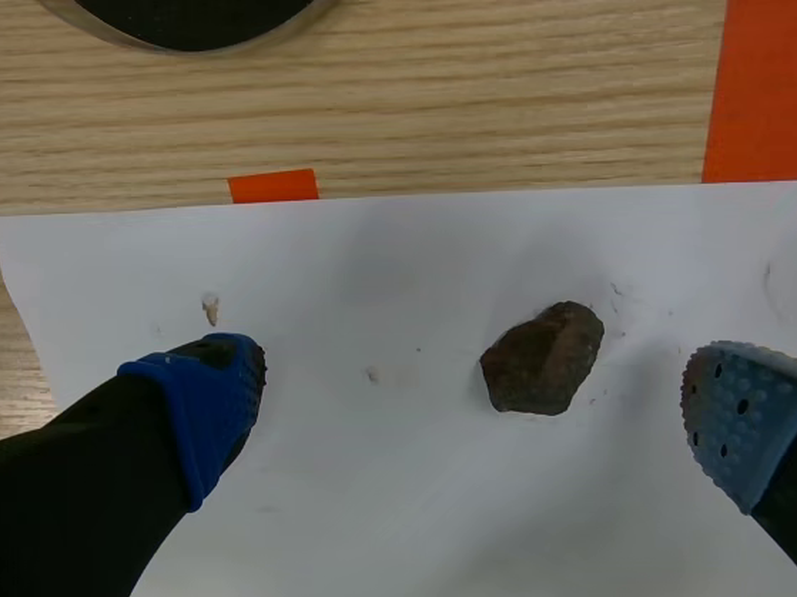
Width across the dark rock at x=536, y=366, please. It's about 3.1cm across.
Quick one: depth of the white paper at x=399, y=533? Close to 17.0cm.
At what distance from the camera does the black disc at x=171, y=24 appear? Roughly 11.5cm.
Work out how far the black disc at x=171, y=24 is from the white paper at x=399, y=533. About 14.3cm, straight-line.
